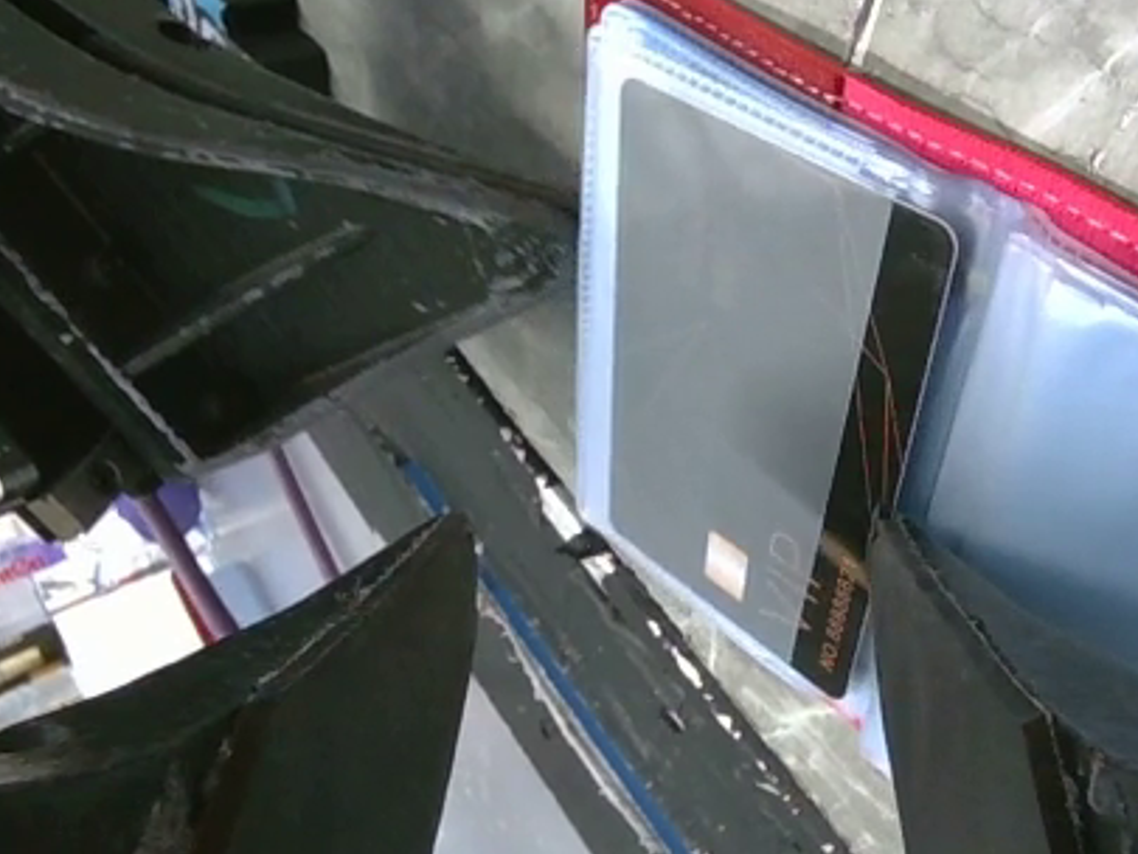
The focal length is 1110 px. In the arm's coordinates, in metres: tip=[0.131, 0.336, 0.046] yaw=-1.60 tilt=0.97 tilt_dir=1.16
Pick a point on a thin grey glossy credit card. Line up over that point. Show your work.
Thin grey glossy credit card: at (765, 383)
Spot straight below the gripper: (787, 489)
Offset right in the picture ≈ -0.005 m
Offset up in the picture ≈ 0.016 m
Picture right, in the arm's axes = (cos(yaw), sin(yaw)) = (cos(-1.60), sin(-1.60)) = (-0.029, -1.000)
Picture up, in the arm's axes = (-sin(yaw), cos(yaw)) = (1.000, -0.029)
Move = offset right * picture right + offset up * picture up = -0.005 * (-0.029, -1.000) + 0.016 * (1.000, -0.029) = (0.016, 0.005) m
New position = tip + move = (0.131, 0.336) + (0.016, 0.005) = (0.147, 0.341) m
Distance to move = sqrt(0.016^2 + 0.005^2) = 0.017 m
Lined up to begin with (within 0.02 m)? 0.017 < 0.02, so yes
